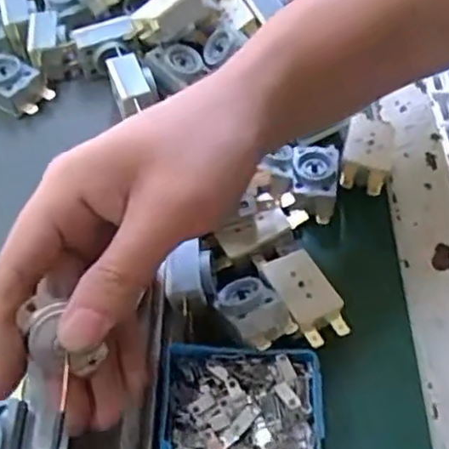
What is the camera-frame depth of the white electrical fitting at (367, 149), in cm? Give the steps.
Edges: (364, 112), (349, 189)
Real size across the line of sight ≈ 4.6 cm
Size in pixels = √((364 - 349)² + (189 - 112)²) = 78 px
Focal length ≈ 640 px
Depth = focal length × real size / size in pixels = 640 × 4.6 / 78 = 37.7 cm
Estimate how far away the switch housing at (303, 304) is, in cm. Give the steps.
Edges: (285, 254), (342, 336)
Real size across the line of sight ≈ 5.0 cm
Size in pixels = √((342 - 285)² + (336 - 254)²) = 100 px
Depth = focal length × real size / size in pixels = 640 × 5.0 / 100 = 32.0 cm
